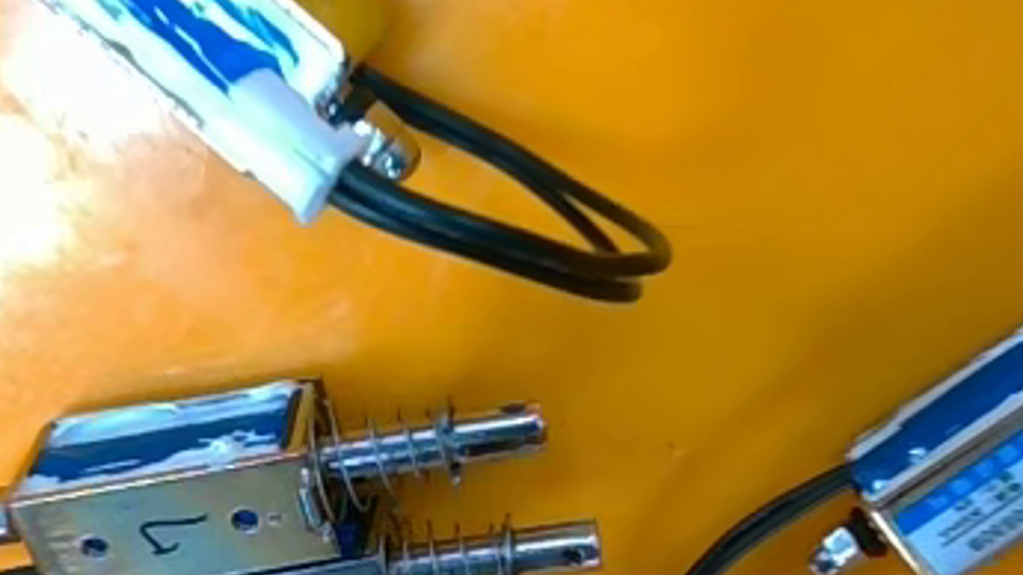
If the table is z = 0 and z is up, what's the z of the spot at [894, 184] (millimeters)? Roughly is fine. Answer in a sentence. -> It's 0 millimetres up.
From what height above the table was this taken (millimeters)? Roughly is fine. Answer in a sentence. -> It's 115 millimetres up.
